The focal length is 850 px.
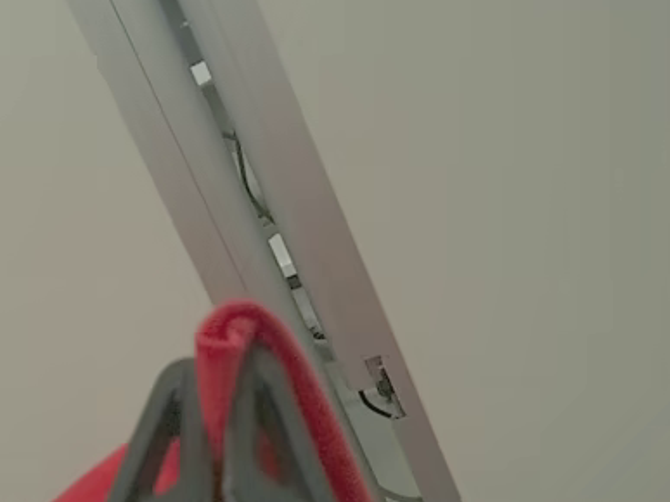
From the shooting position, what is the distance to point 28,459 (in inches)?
16.59

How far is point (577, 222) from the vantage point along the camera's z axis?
0.36m

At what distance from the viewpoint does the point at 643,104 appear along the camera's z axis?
0.35 m

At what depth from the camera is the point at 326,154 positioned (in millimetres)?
371

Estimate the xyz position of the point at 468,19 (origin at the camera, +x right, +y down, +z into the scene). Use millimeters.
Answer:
(50, -89, 348)

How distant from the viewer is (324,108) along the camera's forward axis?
36.6 centimetres

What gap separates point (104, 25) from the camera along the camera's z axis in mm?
365

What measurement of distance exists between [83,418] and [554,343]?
226 millimetres

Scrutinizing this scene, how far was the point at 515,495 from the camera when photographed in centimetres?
39.9

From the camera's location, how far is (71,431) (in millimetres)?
417

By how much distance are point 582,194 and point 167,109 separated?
0.18 meters

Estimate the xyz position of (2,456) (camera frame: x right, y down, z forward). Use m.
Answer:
(-0.174, 0.108, 0.422)

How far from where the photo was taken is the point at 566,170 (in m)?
0.36

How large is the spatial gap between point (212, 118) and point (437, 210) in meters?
0.10

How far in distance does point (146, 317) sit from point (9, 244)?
0.247 feet

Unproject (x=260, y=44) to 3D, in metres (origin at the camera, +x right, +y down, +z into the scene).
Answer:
(-0.032, -0.087, 0.363)

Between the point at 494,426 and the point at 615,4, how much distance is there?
0.594 ft

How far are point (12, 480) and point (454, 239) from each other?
0.844ft
